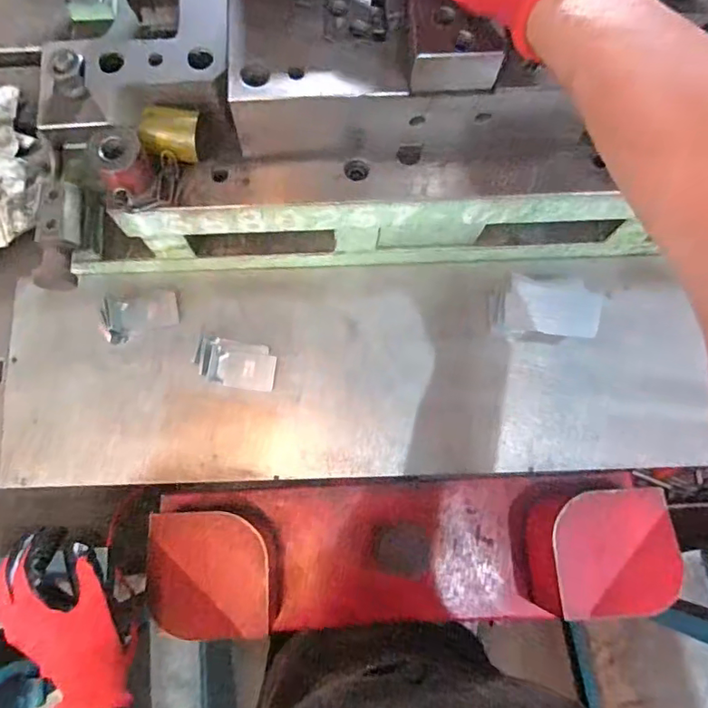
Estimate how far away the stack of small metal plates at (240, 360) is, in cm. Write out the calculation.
Edges: (194, 357), (276, 372)
True span ≈ 8.4 cm
Span in the image = √((276 − 194)² + (372 − 357)²) = 83 px
Focal length ≈ 530 px
Distance = focal length × true span / span in the image = 530 × 8.4 / 83 = 53.6 cm
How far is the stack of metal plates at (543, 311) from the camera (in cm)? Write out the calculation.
Edges: (499, 306), (602, 314)
True span ≈ 10.2 cm
Span in the image = √((602 − 499)² + (314 − 306)²) = 103 px
Distance = focal length × true span / span in the image = 530 × 10.2 / 103 = 52.5 cm
